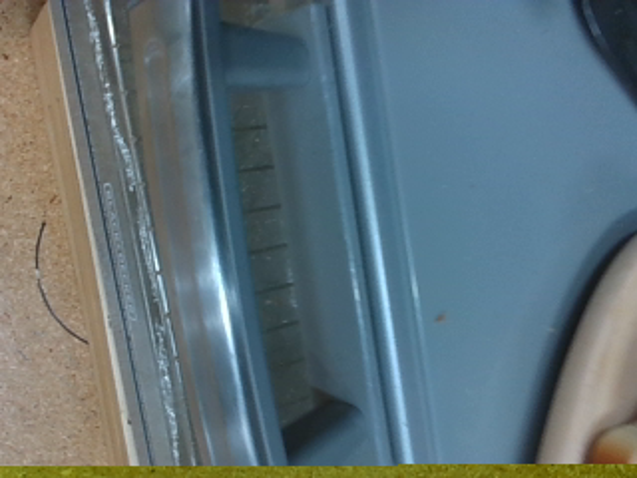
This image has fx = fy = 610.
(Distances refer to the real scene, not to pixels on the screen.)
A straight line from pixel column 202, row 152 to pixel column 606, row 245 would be 15.6 centimetres long.
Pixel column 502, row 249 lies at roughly 19.1 centimetres from the camera.
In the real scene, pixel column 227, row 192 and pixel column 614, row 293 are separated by 13.3 centimetres, point to point.
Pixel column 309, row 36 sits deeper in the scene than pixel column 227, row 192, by 3.0 centimetres.
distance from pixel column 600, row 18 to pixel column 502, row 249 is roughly 9.0 centimetres
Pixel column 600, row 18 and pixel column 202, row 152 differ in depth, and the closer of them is pixel column 202, row 152.
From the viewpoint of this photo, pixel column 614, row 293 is 19.5 centimetres away.
